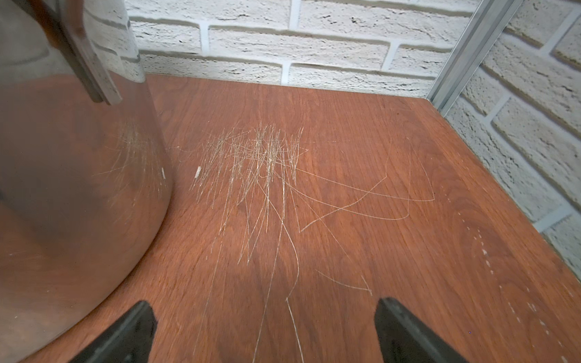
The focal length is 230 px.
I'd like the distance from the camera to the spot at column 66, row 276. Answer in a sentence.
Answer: Seen from the camera, the spot at column 66, row 276 lies at a depth of 114 mm.
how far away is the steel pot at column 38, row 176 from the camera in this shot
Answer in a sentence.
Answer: The estimated depth of the steel pot at column 38, row 176 from the camera is 87 mm.
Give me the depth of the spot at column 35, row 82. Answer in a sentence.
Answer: The spot at column 35, row 82 has a depth from the camera of 78 mm.
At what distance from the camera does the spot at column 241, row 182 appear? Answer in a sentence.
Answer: Seen from the camera, the spot at column 241, row 182 lies at a depth of 232 mm.
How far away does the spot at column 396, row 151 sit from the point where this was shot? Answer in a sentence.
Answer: The depth of the spot at column 396, row 151 is 305 mm.
